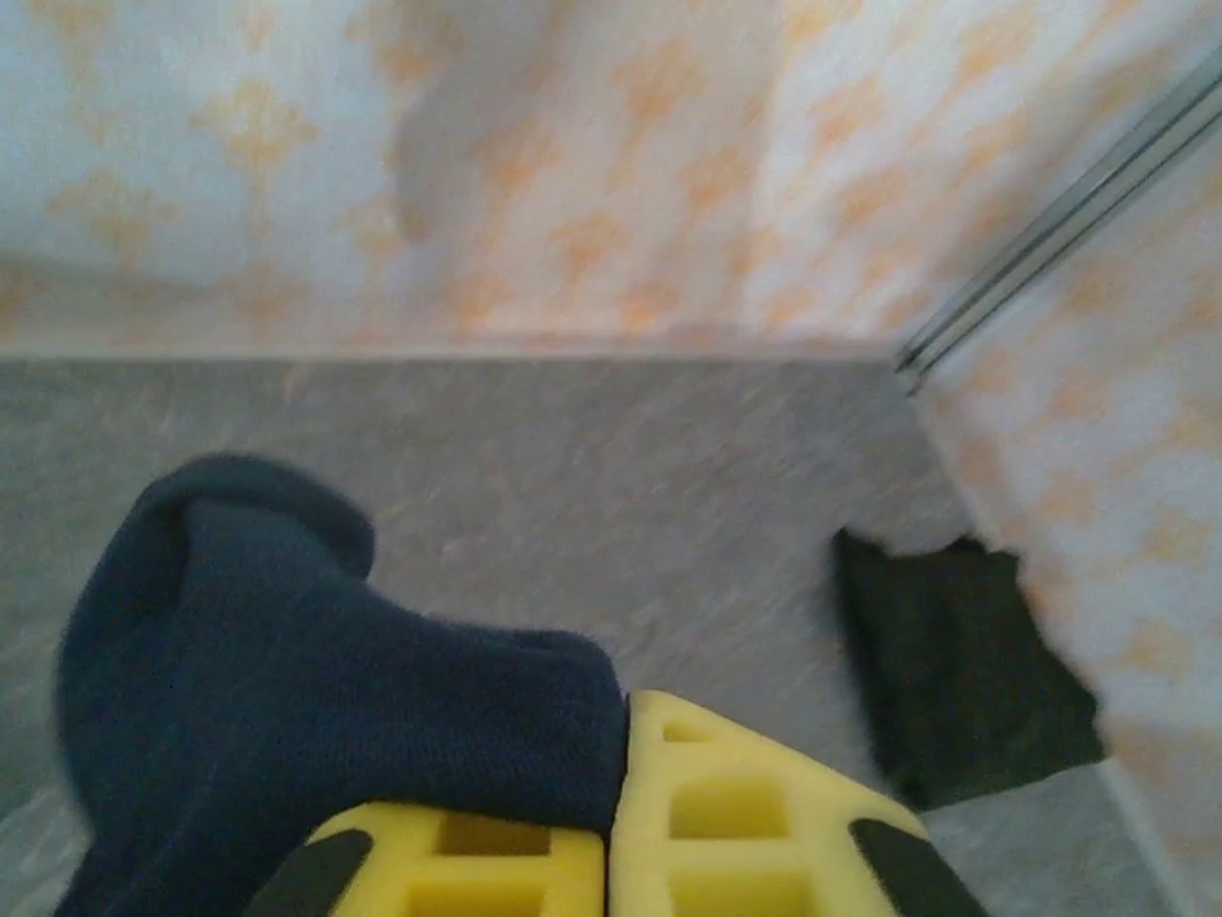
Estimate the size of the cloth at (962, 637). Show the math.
Physical size ~ 17.0 cm
Edges: (941, 550), (1000, 789)
Size in the image = sqrt((1000 - 941)**2 + (789 - 550)**2) = 246 px
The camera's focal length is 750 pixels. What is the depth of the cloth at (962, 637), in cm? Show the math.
Depth = focal length * physical size / size in the image = 750 * 17.0 / 246 = 51.8 cm
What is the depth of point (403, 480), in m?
0.493
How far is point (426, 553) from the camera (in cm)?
47.4
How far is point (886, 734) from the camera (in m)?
0.505
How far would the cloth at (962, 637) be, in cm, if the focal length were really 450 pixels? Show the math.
Depth = focal length * physical size / size in the image = 450 * 17.0 / 246 = 31.1 cm
